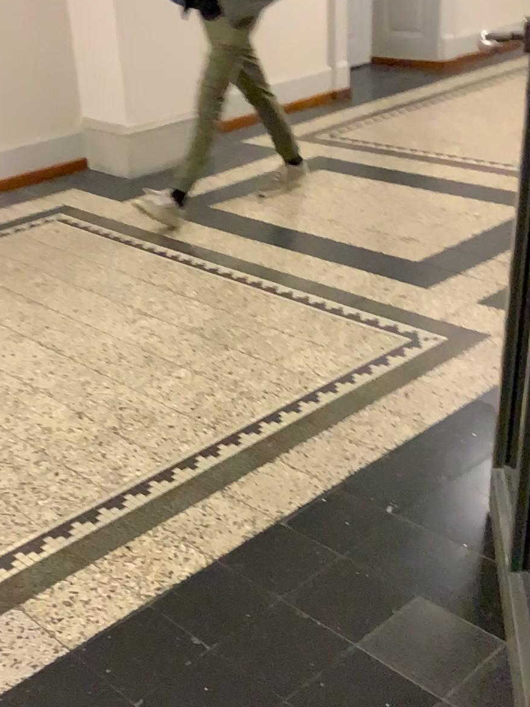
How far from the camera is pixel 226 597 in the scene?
6.65ft

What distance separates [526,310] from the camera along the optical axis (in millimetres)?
1664

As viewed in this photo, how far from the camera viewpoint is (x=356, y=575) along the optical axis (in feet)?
6.84

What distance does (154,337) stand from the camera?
3.30 meters

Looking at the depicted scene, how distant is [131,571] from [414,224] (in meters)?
2.55

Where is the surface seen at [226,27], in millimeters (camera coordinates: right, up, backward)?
(-178, 1459, -4338)

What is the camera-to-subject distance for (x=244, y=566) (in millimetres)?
2121

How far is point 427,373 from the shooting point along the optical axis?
9.83ft

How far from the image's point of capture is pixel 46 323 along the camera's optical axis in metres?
3.45

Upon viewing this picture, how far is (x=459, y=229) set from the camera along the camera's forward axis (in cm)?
418

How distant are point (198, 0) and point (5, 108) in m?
1.23

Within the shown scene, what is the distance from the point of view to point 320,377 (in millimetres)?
2990

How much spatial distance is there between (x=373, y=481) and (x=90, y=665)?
0.89 meters

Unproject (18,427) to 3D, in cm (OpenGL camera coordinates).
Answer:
(-72, -22, -276)

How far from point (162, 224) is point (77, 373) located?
57.1 inches

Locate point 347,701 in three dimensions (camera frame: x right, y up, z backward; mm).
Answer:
(151, -640, -1747)

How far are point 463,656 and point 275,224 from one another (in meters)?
2.71
